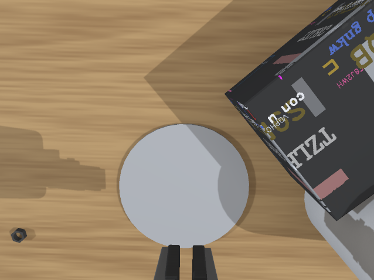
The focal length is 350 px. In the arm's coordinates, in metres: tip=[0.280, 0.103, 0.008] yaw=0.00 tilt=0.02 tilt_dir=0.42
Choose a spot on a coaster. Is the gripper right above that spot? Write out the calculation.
Coaster: pixel (184, 185)
Going straight down, the gripper lands at: (185, 193)
Error right in the image ≈ 0.000 m
Error up in the image ≈ 0.007 m
Image right, in the arm's axes = (cos(yaw), sin(yaw)) = (cos(0.00), sin(0.00)) = (1.000, 0.000)
Image up, in the arm's axes = (-sin(yaw), cos(yaw)) = (0.000, 1.000)
Move = error right × image right + error up × image up = 0.000 × (1.000, 0.000) + 0.007 × (0.000, 1.000) = (0.000, 0.007) m
Goal = tip + move = (0.280, 0.103) + (0.000, 0.007) = (0.280, 0.110) m
Distance to move = √(0.000² + 0.007²) = 0.007 m
Lined up (within 0.02 m)? 0.007 < 0.02, so yes
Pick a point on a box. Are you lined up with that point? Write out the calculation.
Box: pixel (346, 99)
Going straight down, the gripper lands at: (185, 193)
Error right in the image ≈ 0.081 m
Error up in the image ≈ 0.080 m
Image right, in the arm's axes = (cos(yaw), sin(yaw)) = (cos(0.00), sin(0.00)) = (1.000, 0.000)
Image up, in the arm's axes = (-sin(yaw), cos(yaw)) = (0.000, 1.000)
Move = error right × image right + error up × image up = 0.081 × (1.000, 0.000) + 0.080 × (0.000, 1.000) = (0.081, 0.080) m
Goal = tip + move = (0.280, 0.103) + (0.081, 0.080) = (0.361, 0.183) m
Distance to move = √(0.081² + 0.080²) = 0.114 m
Lined up (within 0.02 m)? 0.114 ≥ 0.02, so no
